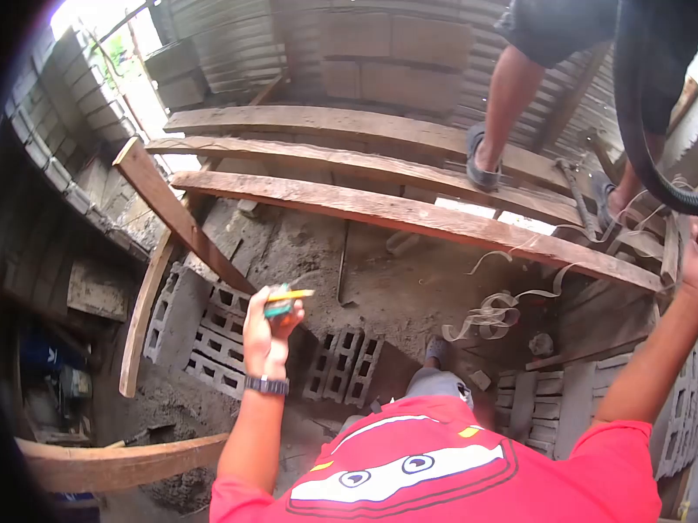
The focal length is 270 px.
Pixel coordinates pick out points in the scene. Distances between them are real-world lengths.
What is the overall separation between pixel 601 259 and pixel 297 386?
1477mm

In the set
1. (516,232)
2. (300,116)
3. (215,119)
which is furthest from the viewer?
(215,119)

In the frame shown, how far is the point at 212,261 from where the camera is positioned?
37.58 inches

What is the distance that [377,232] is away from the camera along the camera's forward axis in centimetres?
171.5

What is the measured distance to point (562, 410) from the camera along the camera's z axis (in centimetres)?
67.8

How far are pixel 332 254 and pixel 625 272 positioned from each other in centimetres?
156.1

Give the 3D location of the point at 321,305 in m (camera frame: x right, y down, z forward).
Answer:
(-0.170, 0.260, 1.596)

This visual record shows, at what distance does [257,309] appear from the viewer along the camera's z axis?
411 millimetres

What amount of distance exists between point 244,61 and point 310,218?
4.000 ft

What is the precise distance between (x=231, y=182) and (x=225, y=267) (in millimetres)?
415

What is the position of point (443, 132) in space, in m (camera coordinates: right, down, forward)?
(0.294, -0.422, 0.755)

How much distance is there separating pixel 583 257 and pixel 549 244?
0.123 meters

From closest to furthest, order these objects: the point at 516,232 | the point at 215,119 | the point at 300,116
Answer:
the point at 516,232 < the point at 300,116 < the point at 215,119

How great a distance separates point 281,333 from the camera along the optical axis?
43.3 cm

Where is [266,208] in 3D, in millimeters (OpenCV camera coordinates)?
(-600, -373, 1835)

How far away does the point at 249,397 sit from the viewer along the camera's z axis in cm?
35.2

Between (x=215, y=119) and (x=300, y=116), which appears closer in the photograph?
(x=300, y=116)

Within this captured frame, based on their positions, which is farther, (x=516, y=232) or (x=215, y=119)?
(x=215, y=119)

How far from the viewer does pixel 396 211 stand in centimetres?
63.8

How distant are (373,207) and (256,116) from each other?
0.640m

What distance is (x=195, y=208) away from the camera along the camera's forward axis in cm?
176.2

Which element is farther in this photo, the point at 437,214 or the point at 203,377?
the point at 203,377

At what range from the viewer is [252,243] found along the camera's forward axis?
1.808 metres
